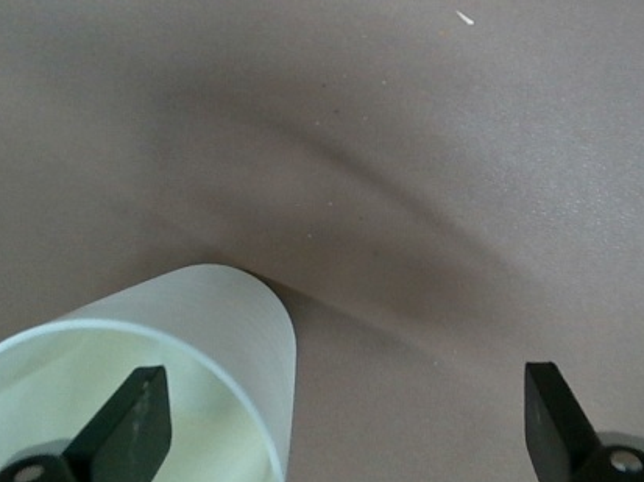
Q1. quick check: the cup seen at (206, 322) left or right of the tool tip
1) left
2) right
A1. 1) left

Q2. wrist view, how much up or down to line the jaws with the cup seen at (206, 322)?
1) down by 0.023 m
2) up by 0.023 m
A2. 2) up by 0.023 m

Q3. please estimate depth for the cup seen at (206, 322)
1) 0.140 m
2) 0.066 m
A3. 1) 0.140 m

